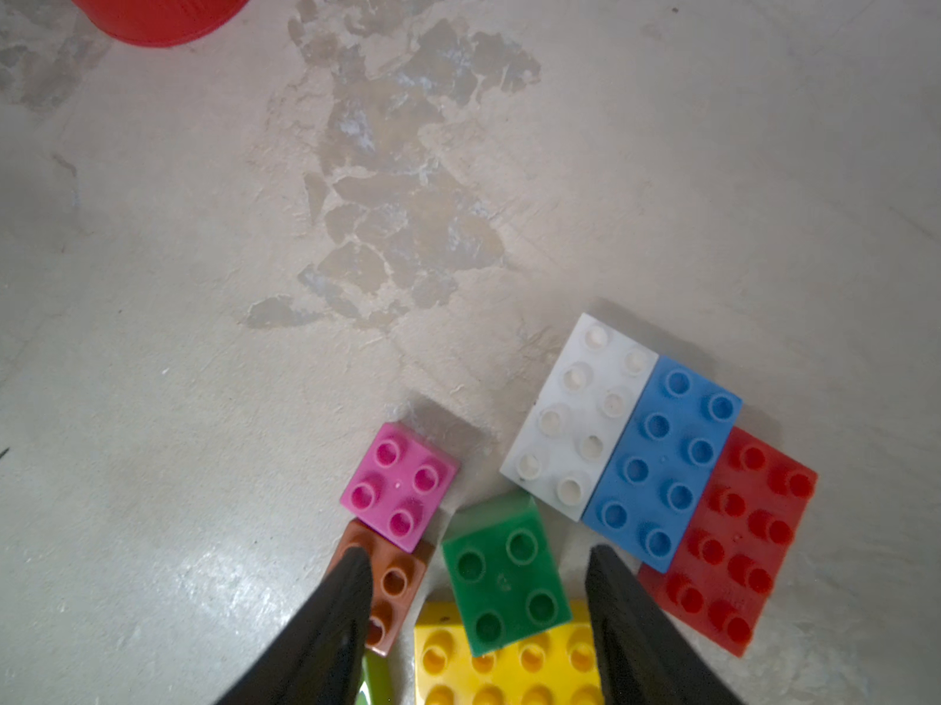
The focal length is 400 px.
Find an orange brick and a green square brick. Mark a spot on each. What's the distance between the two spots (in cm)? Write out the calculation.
Orange brick: pixel (397, 566), depth ≈ 13.6 cm
Green square brick: pixel (510, 598), depth ≈ 11.9 cm
Difference across the image ≈ 3.8 cm
Depth difference = 13.6 - 11.9 = 1.7 cm
Total distance = √(difference across the image² + depth difference²) = √(3.8² + 1.7²) = 4.2 cm
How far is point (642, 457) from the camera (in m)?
0.137
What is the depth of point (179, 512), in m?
0.167
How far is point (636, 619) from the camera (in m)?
0.071
